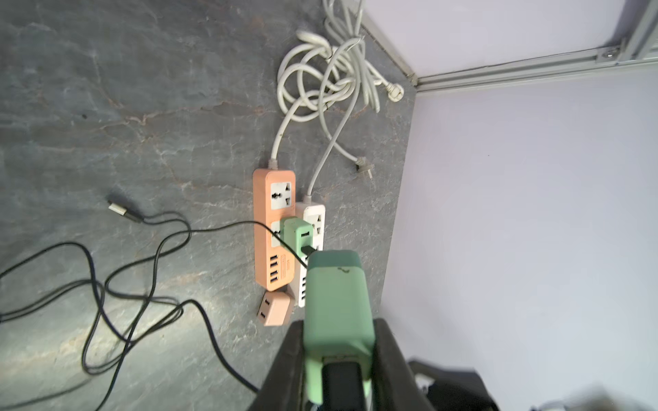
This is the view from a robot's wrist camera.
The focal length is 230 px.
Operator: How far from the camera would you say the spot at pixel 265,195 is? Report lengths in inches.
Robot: It's roughly 11.7 inches from the lens.
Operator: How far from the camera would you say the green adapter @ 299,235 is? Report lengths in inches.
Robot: It's roughly 11.4 inches from the lens.
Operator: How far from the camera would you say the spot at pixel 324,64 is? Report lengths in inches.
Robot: It's roughly 14.3 inches from the lens.
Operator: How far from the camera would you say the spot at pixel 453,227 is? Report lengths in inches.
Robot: It's roughly 24.6 inches from the lens.
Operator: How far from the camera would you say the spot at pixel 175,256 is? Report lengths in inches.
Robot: It's roughly 10.1 inches from the lens.
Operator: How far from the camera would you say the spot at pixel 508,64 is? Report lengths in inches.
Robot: It's roughly 21.4 inches from the lens.
